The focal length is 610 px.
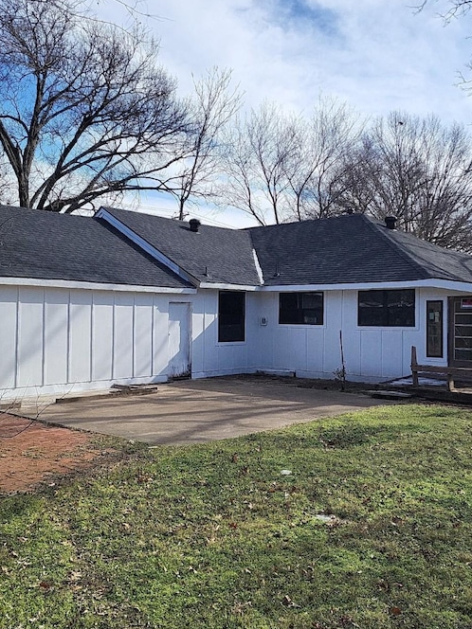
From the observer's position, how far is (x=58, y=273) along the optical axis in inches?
521

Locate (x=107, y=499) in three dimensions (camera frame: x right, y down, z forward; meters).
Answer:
(-1.24, 1.79, 5.99)

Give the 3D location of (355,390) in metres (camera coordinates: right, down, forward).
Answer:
(2.87, 1.82, 14.60)

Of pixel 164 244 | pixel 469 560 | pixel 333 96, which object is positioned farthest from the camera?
pixel 333 96

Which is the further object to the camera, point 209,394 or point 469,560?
point 209,394

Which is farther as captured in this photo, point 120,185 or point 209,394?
point 120,185

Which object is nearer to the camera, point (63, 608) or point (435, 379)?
point (63, 608)

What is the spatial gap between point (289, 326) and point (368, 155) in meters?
21.0

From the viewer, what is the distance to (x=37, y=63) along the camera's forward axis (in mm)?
5439

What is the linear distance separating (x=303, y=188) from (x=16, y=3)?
3171 centimetres

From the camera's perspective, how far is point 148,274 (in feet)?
51.3

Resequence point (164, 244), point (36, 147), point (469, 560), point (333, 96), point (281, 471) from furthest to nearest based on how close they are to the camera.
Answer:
1. point (333, 96)
2. point (36, 147)
3. point (164, 244)
4. point (281, 471)
5. point (469, 560)

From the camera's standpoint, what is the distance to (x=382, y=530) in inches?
204

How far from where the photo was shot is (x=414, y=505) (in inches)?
229

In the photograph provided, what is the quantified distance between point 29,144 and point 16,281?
16877mm

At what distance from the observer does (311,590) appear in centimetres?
416

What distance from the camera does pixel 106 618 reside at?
3.79 meters

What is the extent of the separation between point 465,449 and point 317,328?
30.0 ft

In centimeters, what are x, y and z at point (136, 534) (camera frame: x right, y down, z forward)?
(-83, 183, 514)

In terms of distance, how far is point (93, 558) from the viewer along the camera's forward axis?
4671 millimetres

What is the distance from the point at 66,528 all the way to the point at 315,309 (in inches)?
498

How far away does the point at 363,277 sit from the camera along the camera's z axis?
15.9 m

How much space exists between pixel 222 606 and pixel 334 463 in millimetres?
3614
